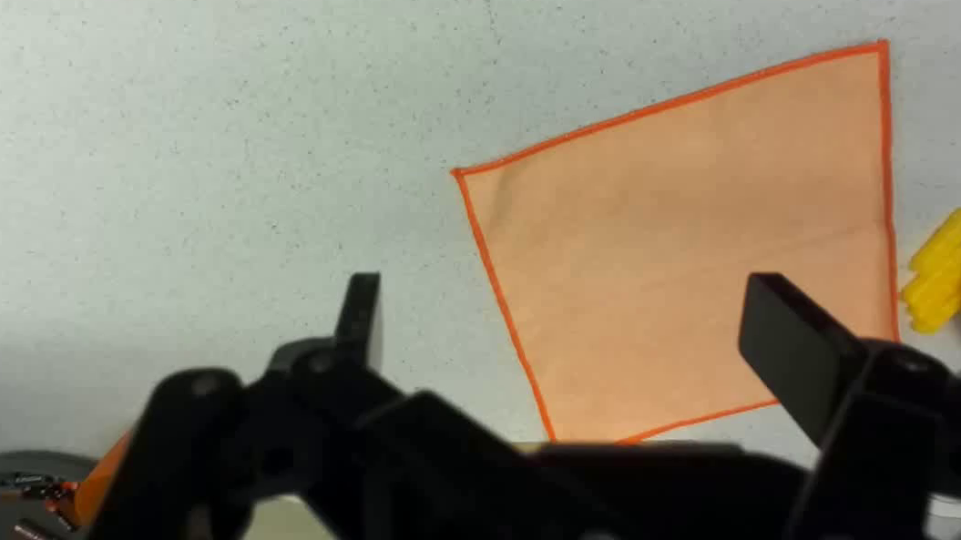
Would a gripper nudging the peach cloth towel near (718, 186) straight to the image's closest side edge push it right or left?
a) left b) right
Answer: b) right
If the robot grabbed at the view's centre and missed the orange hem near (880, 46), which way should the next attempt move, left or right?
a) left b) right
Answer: b) right
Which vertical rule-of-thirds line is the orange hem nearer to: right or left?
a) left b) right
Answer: b) right
